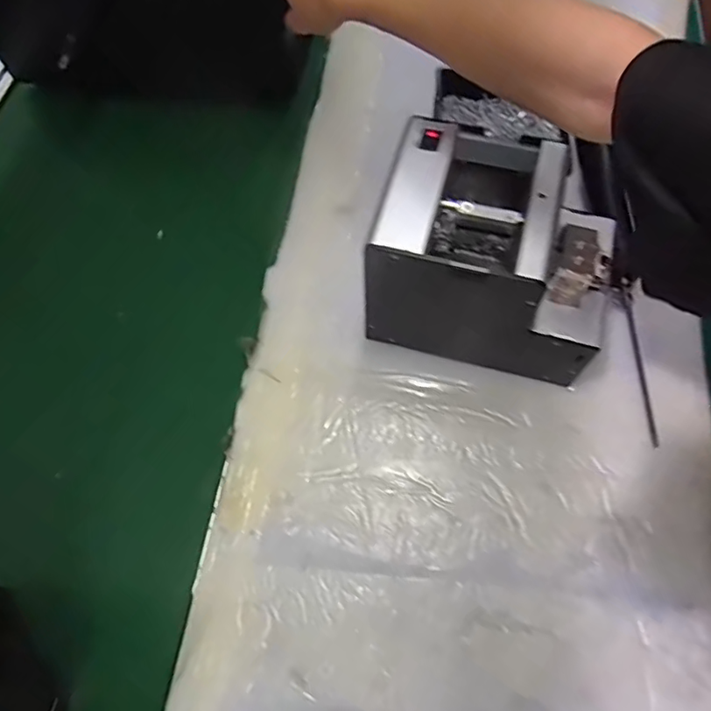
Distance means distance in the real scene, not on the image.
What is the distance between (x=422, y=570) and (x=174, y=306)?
0.488 m

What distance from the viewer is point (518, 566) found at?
1.349ft

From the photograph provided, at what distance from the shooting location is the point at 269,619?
0.399m

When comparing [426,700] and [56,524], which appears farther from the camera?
[56,524]

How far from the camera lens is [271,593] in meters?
0.406

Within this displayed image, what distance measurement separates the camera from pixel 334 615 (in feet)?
1.314

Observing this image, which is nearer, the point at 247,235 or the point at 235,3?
the point at 235,3

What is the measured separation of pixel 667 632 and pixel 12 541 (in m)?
0.604

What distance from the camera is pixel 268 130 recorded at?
65.8 cm

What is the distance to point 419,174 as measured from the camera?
15.36 inches

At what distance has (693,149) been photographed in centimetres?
26.2

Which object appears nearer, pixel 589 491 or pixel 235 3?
pixel 589 491

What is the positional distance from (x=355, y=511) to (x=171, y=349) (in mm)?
409

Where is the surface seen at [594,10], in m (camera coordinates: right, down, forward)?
(0.129, -0.187, 0.298)

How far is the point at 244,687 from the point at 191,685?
0.039 meters

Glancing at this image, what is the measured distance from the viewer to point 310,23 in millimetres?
467

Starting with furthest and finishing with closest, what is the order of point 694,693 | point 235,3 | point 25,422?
point 25,422 → point 235,3 → point 694,693

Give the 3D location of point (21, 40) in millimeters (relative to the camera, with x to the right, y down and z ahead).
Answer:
(-376, -354, 621)

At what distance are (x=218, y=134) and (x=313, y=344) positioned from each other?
34.6 cm

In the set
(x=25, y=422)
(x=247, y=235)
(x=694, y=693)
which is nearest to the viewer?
(x=694, y=693)

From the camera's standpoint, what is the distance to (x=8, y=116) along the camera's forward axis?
25.71 inches

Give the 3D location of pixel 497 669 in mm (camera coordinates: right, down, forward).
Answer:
(100, 220, 386)

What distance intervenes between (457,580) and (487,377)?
6.56 inches
